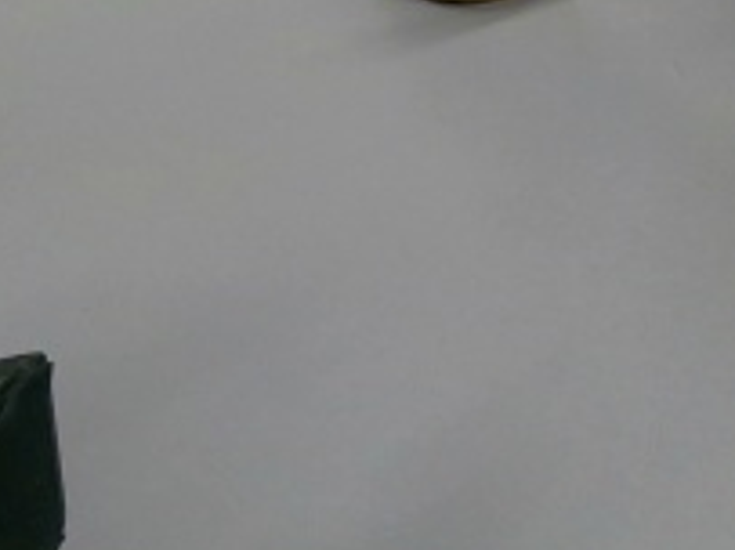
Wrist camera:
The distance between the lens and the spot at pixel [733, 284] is 0.222 m.
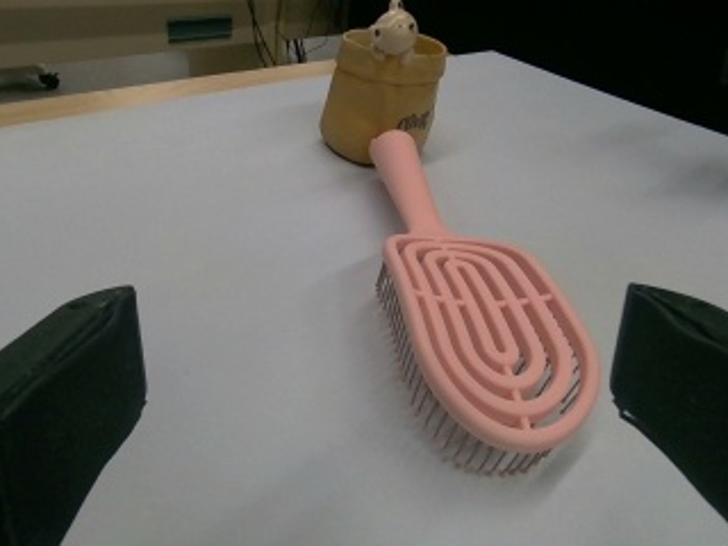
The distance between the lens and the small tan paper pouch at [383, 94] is 0.331 m.
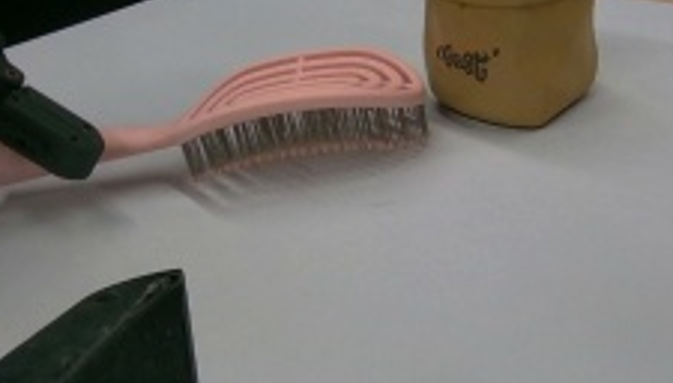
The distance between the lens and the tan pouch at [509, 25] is 0.273 m.
